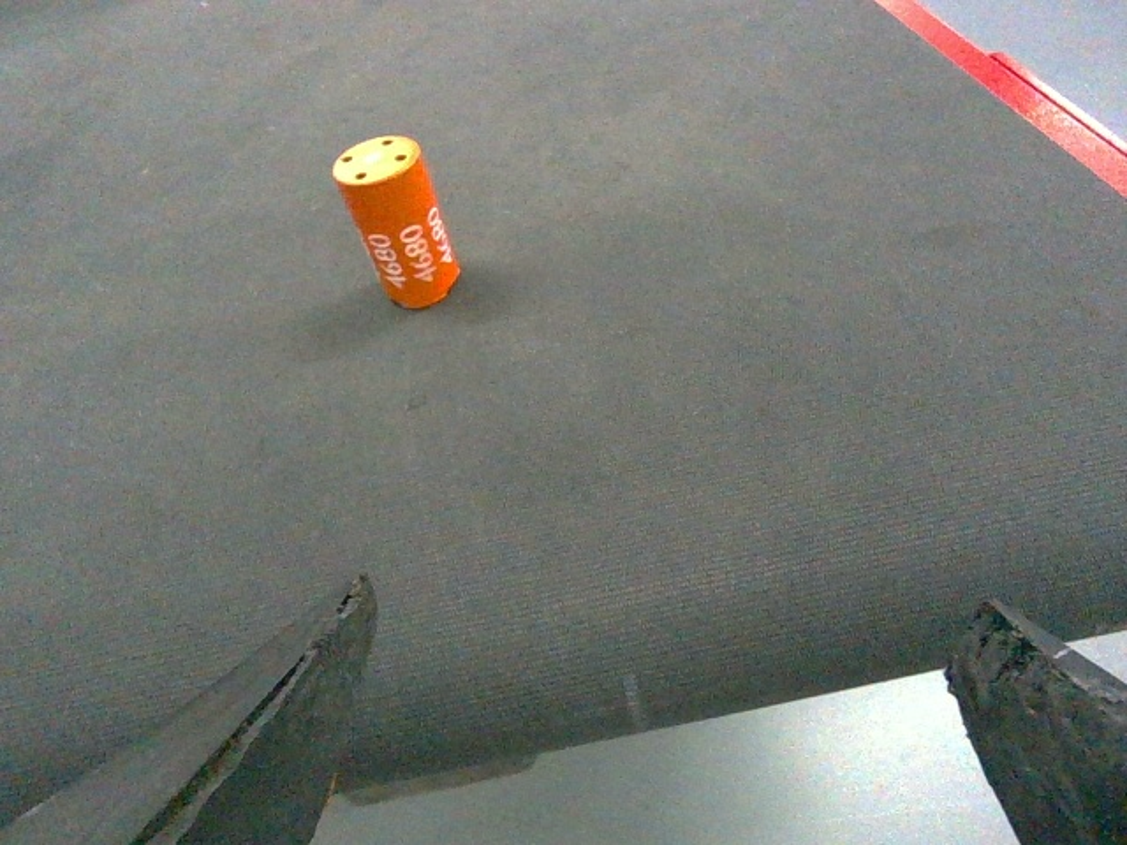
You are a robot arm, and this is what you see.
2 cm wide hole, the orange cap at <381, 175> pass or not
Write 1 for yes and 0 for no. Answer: 0
